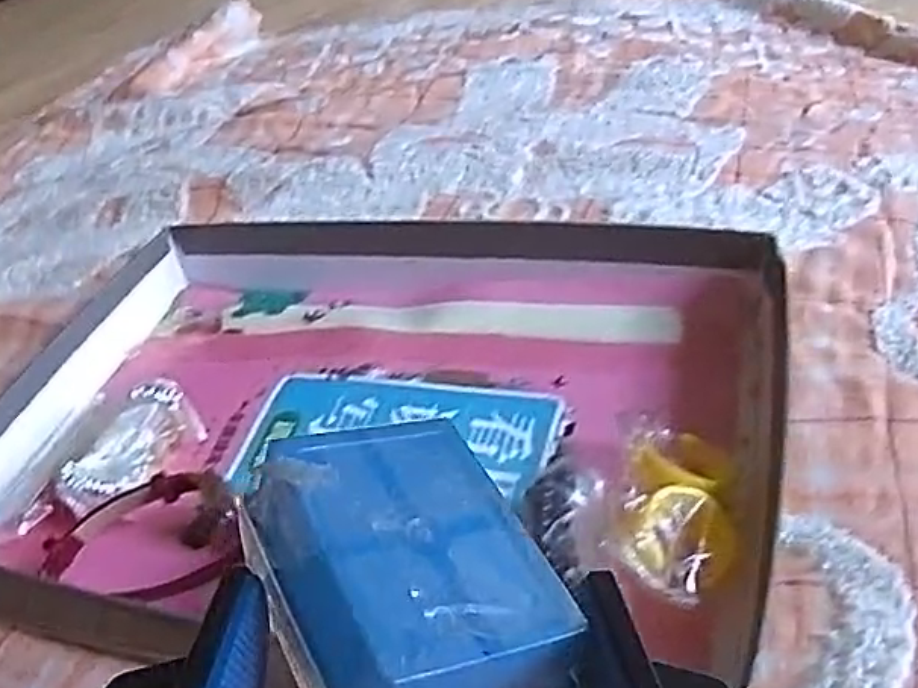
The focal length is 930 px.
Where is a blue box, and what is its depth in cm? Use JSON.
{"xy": [412, 585], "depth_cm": 10.8}
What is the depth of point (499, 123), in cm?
60.1
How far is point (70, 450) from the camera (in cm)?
36.2
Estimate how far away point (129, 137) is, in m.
0.698
